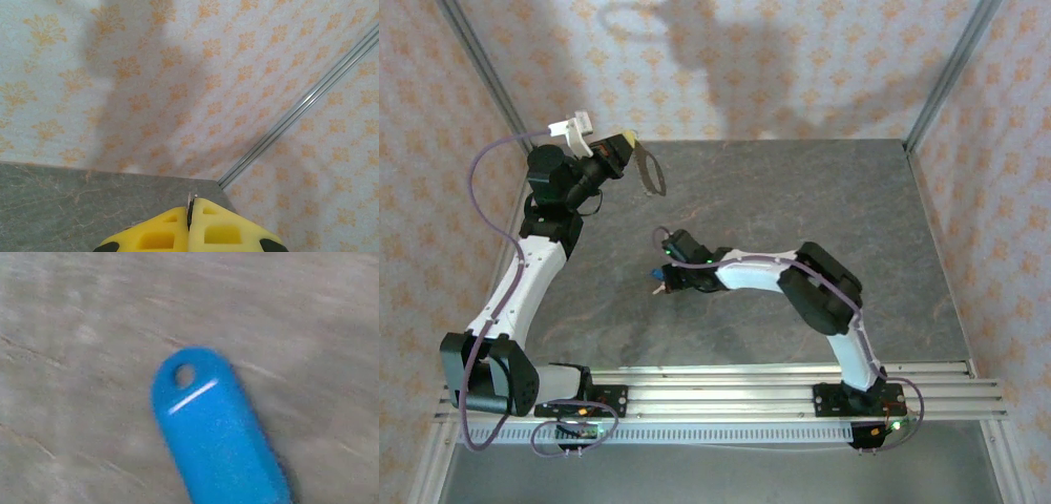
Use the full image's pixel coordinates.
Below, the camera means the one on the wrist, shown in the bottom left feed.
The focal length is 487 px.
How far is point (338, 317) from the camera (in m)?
0.104
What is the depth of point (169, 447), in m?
0.106
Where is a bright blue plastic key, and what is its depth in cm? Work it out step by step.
Location: (218, 440)
Edge pixels: (175, 466), (262, 428)
Span in pixels = √((262 - 175)² + (466 - 428)²) = 95 px
Actual span ≈ 2.0 cm
Distance = focal length × actual span / span in pixels = 487 × 2.0 / 95 = 10.3 cm
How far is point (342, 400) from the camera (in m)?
0.102
